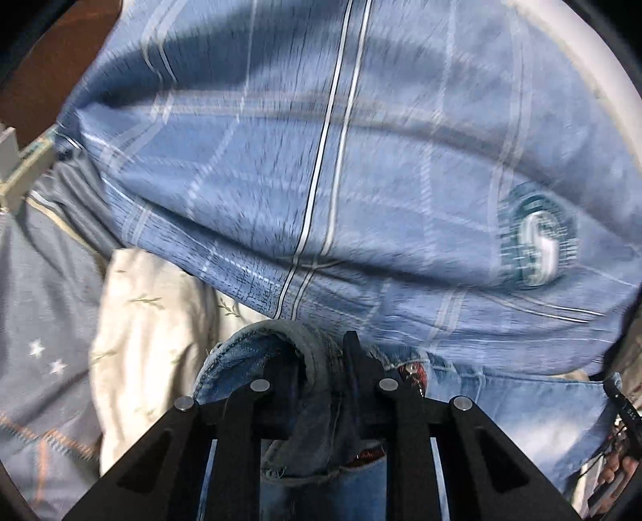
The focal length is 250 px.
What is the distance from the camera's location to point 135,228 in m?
0.131

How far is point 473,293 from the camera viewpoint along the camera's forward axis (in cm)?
16.2

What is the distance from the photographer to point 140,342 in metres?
0.100

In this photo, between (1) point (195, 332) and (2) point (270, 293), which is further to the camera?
(2) point (270, 293)

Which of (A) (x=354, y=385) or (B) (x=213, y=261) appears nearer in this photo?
(A) (x=354, y=385)

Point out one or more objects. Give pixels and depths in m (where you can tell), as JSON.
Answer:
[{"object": "star-print sheet", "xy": [40, 341]}, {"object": "cream floral cloth", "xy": [153, 321], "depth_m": 0.112}, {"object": "blue plaid pillow", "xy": [341, 180], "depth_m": 0.120}]

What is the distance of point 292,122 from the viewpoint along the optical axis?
0.409ft

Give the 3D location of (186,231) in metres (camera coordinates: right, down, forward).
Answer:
(-0.088, -0.029, 0.143)

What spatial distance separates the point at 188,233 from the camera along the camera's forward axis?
14.3 cm

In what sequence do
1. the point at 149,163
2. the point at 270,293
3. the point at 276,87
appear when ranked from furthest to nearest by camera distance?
1. the point at 270,293
2. the point at 276,87
3. the point at 149,163

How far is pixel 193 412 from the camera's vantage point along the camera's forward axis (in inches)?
2.29

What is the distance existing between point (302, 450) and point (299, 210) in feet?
0.345

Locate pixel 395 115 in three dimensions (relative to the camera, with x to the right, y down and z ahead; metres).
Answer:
(0.048, -0.101, 0.127)

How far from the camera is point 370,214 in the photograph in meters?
0.118

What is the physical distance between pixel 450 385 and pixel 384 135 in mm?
217

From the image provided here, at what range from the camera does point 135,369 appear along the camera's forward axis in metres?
0.092

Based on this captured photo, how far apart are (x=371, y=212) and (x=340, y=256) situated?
27 mm

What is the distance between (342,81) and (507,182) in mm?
136
